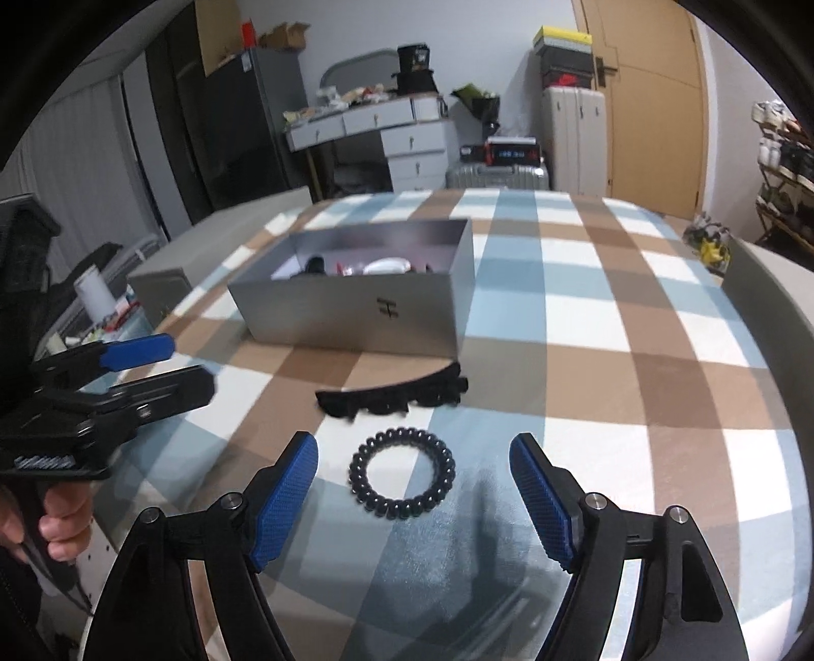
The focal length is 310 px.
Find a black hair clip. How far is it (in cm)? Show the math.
Position in the image: (439, 389)
Endpoints: (324, 411), (467, 380)
Size in pixels = √((467 - 324)² + (411 - 380)²) = 146 px
True size ≈ 8.8 cm
Distance = focal length · true size / size in pixels = 310 · 8.8 / 146 = 18.7 cm
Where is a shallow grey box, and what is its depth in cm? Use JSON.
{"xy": [405, 313], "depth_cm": 18.8}
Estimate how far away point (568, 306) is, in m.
0.228
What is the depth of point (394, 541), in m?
0.123
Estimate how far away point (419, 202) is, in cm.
49.8
